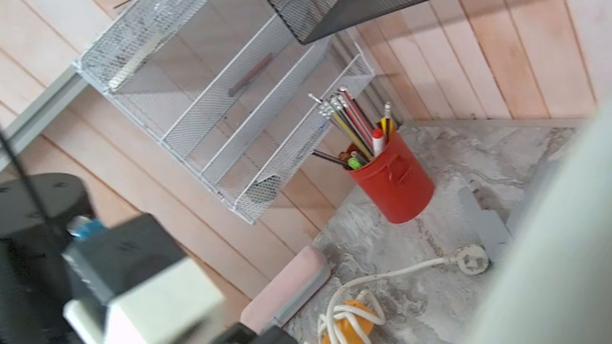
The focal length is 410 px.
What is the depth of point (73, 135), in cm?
61.1
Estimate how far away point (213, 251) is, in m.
0.751
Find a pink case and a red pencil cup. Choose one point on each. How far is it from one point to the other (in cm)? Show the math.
Pink case: pixel (302, 277), depth ≈ 66.1 cm
Red pencil cup: pixel (393, 180), depth ≈ 59.0 cm
Offset in the image plane ≈ 19.6 cm
Depth offset = 66.1 - 59.0 = 7.1 cm
Total distance = sqrt(offset in the image plane^2 + depth offset^2) = sqrt(19.6^2 + 7.1^2) = 20.8 cm
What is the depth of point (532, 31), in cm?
51.6
